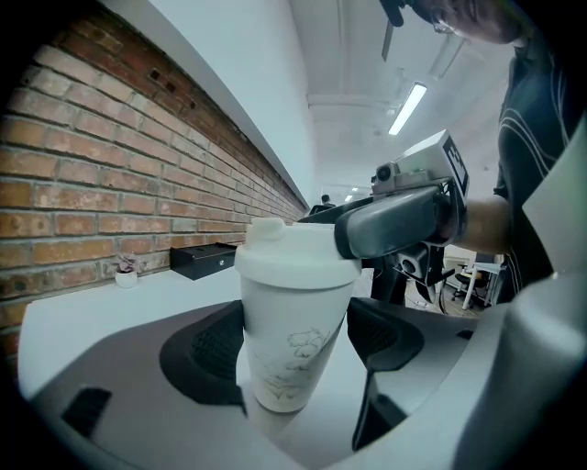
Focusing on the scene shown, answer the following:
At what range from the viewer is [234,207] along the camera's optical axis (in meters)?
0.732

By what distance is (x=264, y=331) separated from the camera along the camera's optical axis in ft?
0.216

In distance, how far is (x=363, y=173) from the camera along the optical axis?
115.20 inches

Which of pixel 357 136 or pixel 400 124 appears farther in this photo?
pixel 357 136

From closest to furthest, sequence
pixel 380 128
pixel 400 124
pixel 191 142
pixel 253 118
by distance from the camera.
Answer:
pixel 191 142 → pixel 253 118 → pixel 400 124 → pixel 380 128

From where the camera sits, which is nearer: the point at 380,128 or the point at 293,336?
the point at 293,336

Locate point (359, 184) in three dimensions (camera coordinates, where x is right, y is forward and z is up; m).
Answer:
(1.552, 3.015, 1.175)

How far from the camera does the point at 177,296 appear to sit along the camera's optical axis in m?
0.257

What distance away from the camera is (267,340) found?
0.218ft

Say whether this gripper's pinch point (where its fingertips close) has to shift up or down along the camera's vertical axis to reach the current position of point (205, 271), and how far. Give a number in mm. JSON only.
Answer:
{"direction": "down", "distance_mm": 68}

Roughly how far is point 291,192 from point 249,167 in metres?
1.074

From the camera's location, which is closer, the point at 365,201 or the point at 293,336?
the point at 293,336

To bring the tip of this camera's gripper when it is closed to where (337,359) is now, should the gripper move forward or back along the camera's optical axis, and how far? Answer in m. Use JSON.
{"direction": "forward", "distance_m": 0.055}

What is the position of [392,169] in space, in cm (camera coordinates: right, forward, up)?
(10.7, 12.5, 7.1)

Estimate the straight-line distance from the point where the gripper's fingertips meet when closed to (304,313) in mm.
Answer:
53

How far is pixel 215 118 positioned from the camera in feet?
1.520

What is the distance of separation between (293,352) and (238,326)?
0.120ft

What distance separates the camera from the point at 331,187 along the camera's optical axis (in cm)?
329.9

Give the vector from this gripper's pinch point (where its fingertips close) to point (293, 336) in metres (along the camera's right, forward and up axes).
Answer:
(-0.008, -0.047, 0.000)

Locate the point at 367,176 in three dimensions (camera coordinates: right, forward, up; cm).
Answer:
(173.6, 291.1, 136.2)

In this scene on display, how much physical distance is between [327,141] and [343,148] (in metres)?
0.409

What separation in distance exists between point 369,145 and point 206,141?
3.515 meters

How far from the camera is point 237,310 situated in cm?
7.3

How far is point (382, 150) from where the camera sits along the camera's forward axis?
2630mm

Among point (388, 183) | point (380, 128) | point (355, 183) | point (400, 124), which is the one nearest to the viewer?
point (388, 183)

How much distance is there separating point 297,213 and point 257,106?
197.0cm

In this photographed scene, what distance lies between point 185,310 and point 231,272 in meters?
0.258
